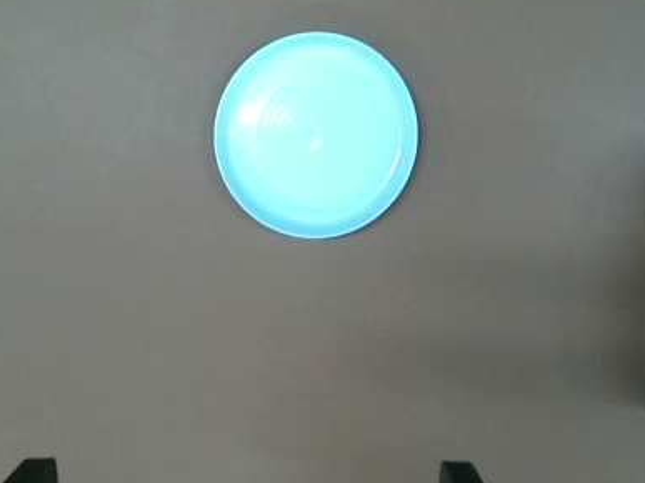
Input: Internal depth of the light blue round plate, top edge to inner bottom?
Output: approx. 1.4 centimetres
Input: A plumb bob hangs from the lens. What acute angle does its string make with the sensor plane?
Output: approx. 83°
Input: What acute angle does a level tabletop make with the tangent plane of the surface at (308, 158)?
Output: approx. 3°
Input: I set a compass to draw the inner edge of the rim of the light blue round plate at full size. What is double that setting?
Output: approx. 17.3 centimetres
